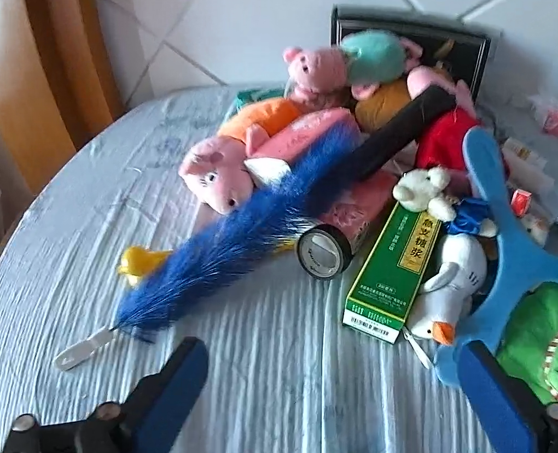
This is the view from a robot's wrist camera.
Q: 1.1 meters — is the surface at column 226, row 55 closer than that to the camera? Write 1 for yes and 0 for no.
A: 1
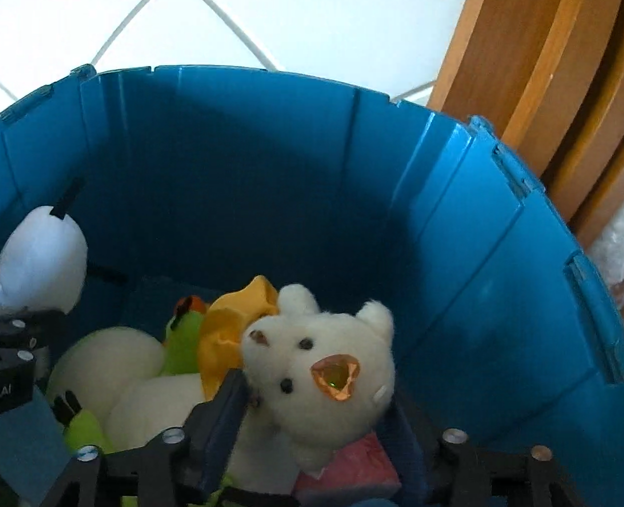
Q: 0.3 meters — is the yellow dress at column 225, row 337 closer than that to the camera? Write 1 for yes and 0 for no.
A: 1
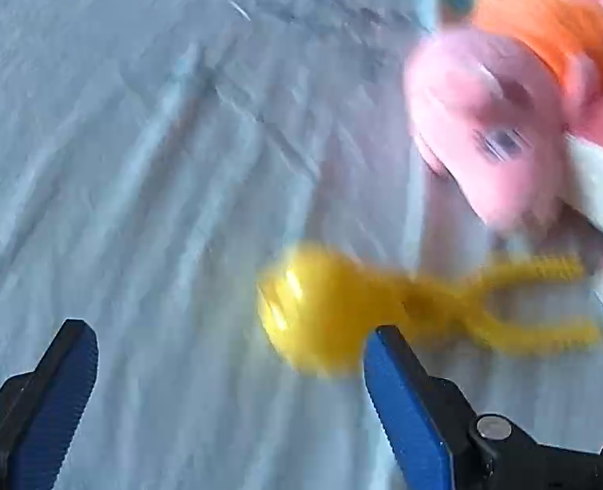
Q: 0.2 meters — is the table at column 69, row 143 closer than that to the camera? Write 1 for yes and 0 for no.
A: 0
